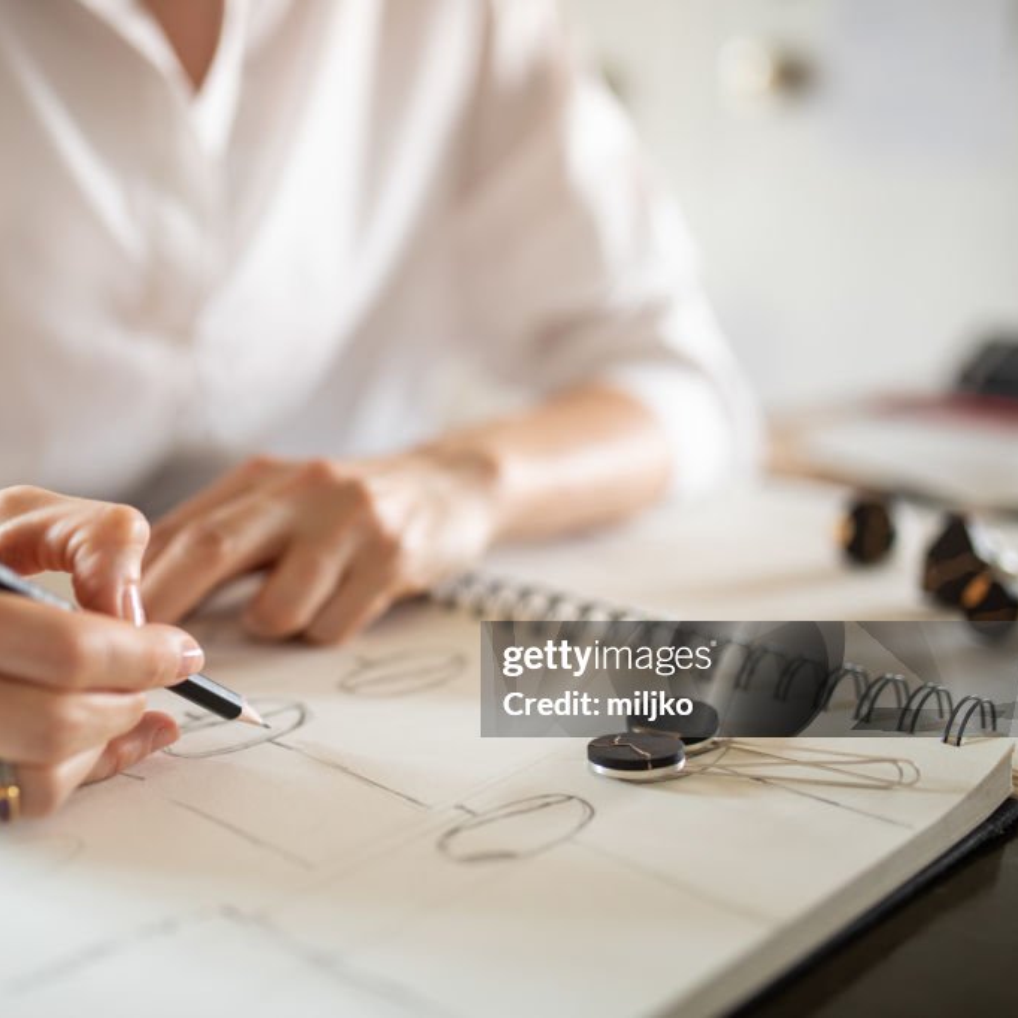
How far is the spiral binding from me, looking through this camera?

530 millimeters

